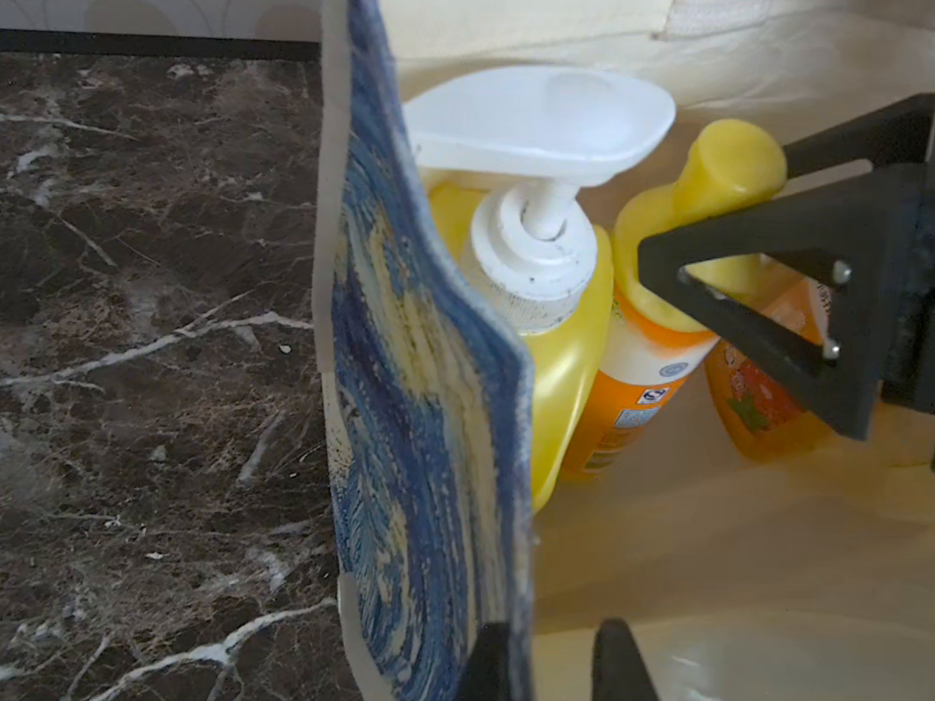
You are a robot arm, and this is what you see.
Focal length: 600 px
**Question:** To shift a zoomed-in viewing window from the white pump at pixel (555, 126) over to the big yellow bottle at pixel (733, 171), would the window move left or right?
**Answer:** Right

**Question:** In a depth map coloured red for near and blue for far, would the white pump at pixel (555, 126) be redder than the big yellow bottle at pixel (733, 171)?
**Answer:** Yes

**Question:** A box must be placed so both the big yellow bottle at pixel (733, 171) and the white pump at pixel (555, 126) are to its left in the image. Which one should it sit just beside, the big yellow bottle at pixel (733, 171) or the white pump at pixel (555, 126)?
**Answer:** The big yellow bottle

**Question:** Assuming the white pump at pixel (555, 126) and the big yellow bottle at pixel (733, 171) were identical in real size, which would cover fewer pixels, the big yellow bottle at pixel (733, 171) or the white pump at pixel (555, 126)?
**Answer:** The big yellow bottle

